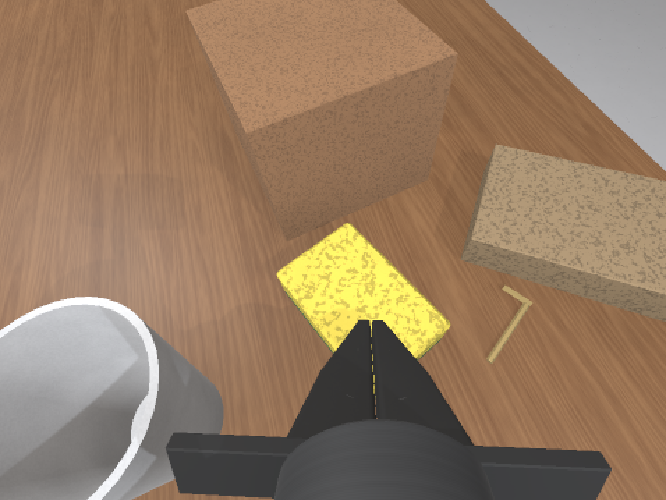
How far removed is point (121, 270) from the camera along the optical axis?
0.805ft

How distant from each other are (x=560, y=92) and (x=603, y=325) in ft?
0.677

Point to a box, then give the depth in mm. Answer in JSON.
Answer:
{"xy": [587, 231], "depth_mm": 201}

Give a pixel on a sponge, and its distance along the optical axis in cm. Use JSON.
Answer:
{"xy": [358, 291], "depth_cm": 19.3}

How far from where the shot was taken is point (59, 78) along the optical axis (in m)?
0.364

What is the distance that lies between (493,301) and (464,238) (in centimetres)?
4.6

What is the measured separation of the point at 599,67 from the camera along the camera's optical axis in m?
1.664

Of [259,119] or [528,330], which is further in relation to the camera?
[528,330]

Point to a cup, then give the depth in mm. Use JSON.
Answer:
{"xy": [82, 410], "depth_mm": 165}

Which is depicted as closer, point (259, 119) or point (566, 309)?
point (259, 119)

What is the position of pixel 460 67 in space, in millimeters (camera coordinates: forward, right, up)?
(324, 119, 170)

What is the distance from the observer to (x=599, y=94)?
157.8 cm

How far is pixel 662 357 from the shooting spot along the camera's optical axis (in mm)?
192

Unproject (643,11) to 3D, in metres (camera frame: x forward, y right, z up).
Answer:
(1.852, 1.662, 1.277)

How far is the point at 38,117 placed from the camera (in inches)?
13.20

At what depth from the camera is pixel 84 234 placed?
0.263 m

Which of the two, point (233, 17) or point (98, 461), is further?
point (233, 17)

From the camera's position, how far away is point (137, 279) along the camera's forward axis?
24.1cm

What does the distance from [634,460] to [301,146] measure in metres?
0.226

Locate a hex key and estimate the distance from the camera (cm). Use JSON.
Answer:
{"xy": [512, 323], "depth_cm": 20.4}

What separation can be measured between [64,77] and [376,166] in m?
0.361
